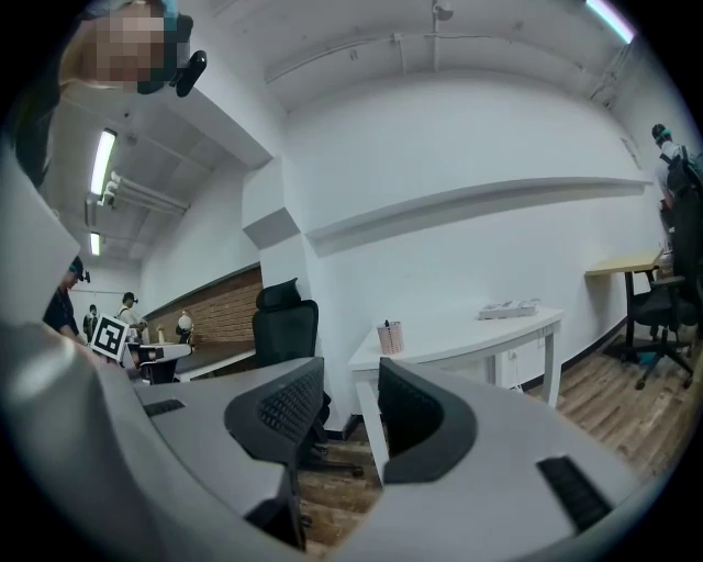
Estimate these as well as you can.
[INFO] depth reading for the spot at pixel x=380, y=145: 1013 mm
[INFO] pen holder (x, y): x=390, y=338
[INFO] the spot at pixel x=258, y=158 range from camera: 1045 mm
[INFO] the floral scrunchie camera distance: Not in the image
